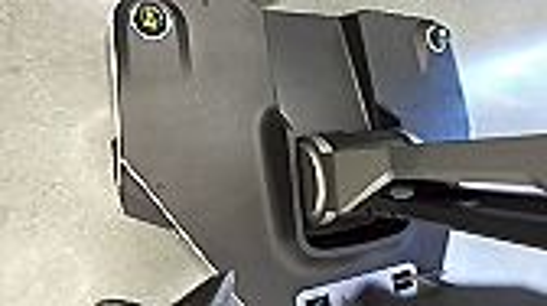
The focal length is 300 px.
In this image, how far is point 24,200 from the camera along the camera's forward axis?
607 millimetres

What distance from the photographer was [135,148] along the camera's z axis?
38.6 centimetres

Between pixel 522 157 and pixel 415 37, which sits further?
pixel 415 37

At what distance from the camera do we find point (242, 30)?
464 millimetres

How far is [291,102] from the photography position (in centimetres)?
50.2

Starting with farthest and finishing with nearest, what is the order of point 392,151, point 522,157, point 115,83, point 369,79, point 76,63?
1. point 76,63
2. point 369,79
3. point 115,83
4. point 392,151
5. point 522,157

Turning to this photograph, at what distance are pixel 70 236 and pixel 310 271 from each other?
53.1 cm

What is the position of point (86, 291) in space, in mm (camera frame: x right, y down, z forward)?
(-405, 300, 638)

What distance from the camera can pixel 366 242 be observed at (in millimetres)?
442

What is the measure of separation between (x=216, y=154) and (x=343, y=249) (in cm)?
22.7

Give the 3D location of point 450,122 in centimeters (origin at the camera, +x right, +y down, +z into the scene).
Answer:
(35.4, -6.2, 58.9)

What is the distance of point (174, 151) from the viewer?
400 millimetres

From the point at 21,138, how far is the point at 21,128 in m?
0.02

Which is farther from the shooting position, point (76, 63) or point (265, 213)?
point (76, 63)

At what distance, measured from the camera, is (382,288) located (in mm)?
472

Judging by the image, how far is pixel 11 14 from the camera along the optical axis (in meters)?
0.60

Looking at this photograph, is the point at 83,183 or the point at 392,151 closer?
the point at 392,151

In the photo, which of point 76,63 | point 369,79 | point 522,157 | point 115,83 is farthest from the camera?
point 76,63

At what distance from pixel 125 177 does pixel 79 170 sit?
13.36 inches

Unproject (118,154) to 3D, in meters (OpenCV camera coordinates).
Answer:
(-0.199, 0.002, 0.380)

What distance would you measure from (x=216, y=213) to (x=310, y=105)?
0.24 m

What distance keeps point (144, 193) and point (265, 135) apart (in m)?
0.18

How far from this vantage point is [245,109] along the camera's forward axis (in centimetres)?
43.9
